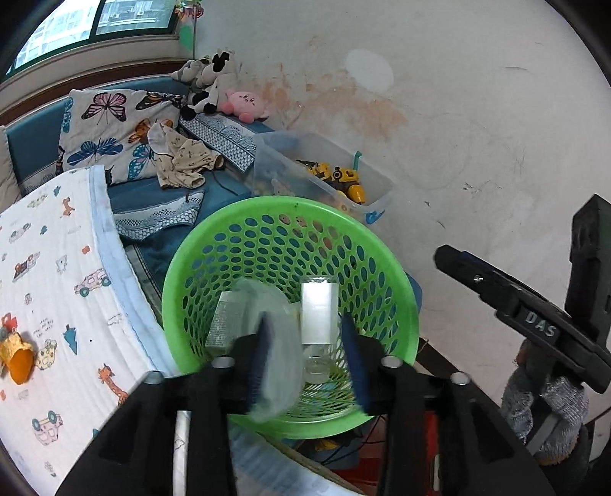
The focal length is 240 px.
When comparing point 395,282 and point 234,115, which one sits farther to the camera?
point 234,115

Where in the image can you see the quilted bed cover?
(57, 267)

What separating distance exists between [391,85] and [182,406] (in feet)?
2.881

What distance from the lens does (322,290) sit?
0.343 metres

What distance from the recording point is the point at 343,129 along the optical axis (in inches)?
30.06

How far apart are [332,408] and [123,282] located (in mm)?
245

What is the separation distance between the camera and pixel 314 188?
0.614m

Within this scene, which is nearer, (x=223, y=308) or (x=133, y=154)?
(x=223, y=308)

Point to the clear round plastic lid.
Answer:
(275,343)

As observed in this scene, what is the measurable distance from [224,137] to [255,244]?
0.740 meters

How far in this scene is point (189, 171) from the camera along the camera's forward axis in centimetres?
77.3

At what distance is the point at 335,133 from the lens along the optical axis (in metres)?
0.788

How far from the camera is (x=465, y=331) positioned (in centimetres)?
79.1

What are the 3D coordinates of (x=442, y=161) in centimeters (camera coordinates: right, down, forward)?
(44.3, -31.6, 61.5)

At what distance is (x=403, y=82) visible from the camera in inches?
21.68

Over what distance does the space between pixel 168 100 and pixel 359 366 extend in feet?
3.919

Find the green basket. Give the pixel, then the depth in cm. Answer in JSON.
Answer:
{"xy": [382, 267], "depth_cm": 28.8}

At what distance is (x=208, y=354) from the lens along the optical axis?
240 mm

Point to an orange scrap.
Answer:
[19,363]

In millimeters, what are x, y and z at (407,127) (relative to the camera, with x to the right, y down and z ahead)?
(337, -436, 629)

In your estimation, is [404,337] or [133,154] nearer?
[404,337]
